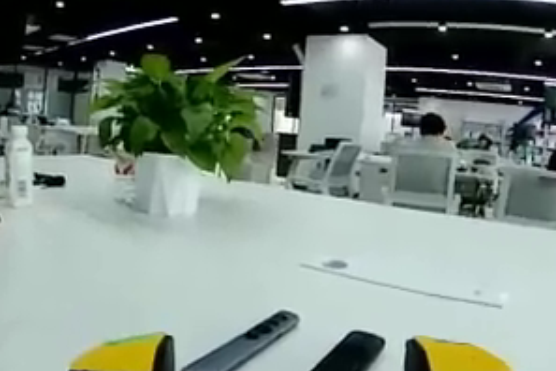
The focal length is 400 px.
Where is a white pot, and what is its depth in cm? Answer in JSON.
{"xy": [165, 178], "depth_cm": 76.5}
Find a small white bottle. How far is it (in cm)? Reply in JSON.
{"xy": [19, 173], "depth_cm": 67.5}
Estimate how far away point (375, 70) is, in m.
5.48
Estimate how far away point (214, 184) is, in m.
1.25
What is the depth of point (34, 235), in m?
0.54
